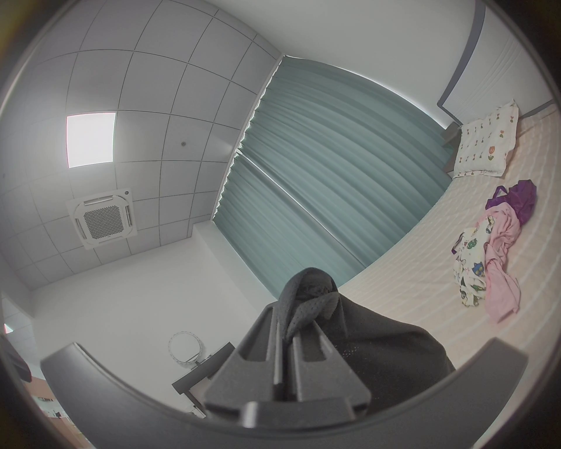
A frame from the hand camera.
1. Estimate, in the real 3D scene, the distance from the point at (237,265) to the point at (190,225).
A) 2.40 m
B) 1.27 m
B
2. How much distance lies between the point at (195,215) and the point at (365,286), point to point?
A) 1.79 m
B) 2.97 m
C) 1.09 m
B
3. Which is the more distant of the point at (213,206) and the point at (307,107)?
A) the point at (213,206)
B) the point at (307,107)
A
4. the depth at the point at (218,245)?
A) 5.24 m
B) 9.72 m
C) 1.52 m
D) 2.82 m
D
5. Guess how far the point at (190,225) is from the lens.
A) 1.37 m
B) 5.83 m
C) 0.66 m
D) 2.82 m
D
